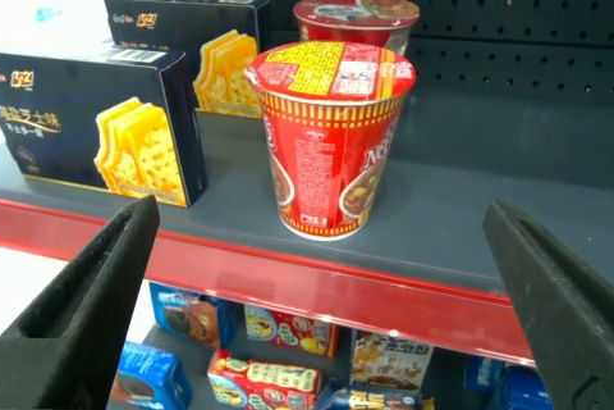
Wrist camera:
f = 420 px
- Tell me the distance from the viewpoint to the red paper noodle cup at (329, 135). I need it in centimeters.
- 21.2 cm
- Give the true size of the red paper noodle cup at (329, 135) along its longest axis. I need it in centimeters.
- 11.4 cm
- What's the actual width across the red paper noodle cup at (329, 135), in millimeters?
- 74 mm
